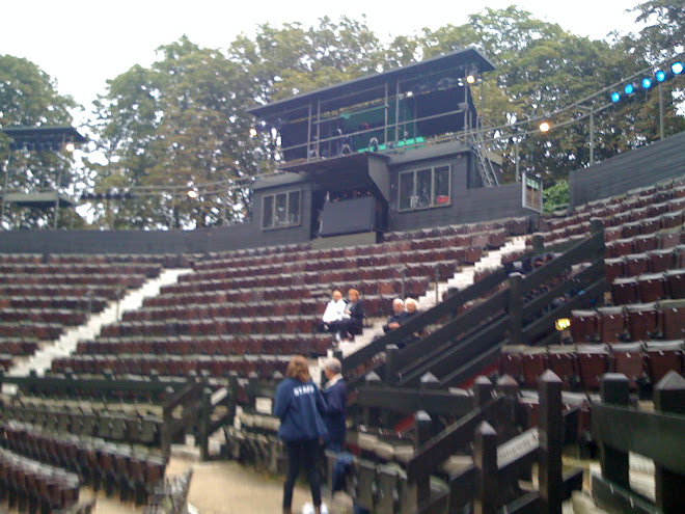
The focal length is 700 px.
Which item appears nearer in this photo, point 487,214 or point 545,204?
point 487,214

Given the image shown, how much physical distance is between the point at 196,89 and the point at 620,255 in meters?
29.2

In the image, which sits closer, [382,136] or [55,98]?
[382,136]

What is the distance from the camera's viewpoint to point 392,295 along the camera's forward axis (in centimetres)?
1273

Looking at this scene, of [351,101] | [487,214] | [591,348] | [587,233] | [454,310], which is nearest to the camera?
[591,348]

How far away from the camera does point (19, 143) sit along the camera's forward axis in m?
28.7

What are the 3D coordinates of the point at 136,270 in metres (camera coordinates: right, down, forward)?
(-6.38, 0.42, 21.67)

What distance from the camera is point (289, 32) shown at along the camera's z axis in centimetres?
3481

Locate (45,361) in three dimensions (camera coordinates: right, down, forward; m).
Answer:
(-6.95, 2.45, 16.34)

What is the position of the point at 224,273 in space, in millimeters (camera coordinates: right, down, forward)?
(-3230, 455, 19188)

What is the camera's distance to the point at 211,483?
24.1ft

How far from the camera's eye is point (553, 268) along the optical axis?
7.68 metres

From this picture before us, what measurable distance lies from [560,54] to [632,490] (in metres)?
31.0

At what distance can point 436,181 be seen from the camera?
19.8 m

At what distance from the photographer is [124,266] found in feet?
72.4

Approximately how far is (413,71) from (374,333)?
38.1 ft

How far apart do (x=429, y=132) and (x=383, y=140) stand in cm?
152

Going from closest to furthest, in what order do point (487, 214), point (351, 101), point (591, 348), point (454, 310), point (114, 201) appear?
point (591, 348) → point (454, 310) → point (487, 214) → point (351, 101) → point (114, 201)

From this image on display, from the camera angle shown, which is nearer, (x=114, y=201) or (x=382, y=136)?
(x=382, y=136)

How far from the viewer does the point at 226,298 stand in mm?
16672

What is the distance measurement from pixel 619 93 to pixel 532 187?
3.26m

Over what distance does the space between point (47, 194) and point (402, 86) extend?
48.2ft

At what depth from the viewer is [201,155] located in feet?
109
